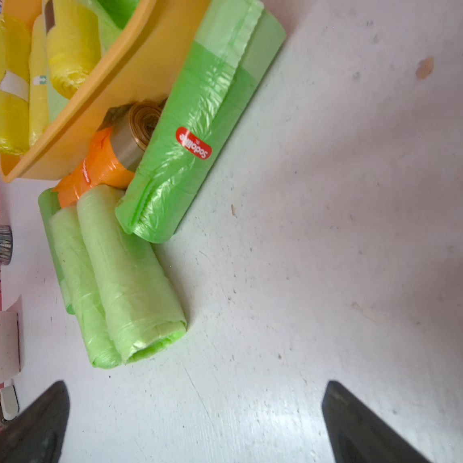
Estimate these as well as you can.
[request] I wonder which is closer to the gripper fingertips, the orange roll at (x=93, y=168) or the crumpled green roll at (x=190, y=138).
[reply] The crumpled green roll.
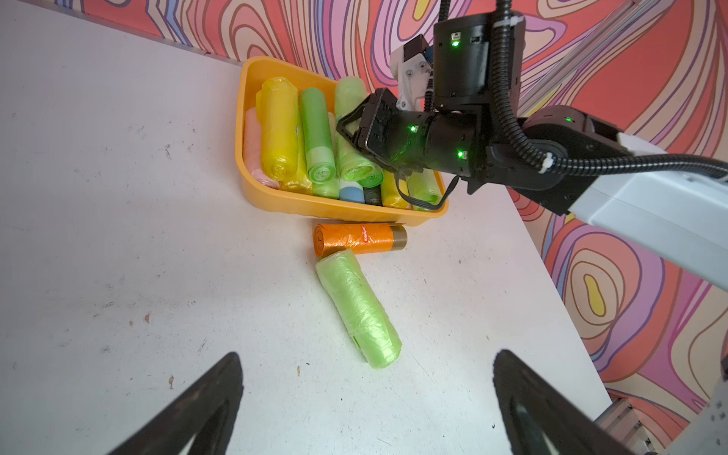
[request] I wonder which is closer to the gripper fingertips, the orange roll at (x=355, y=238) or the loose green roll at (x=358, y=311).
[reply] The loose green roll.
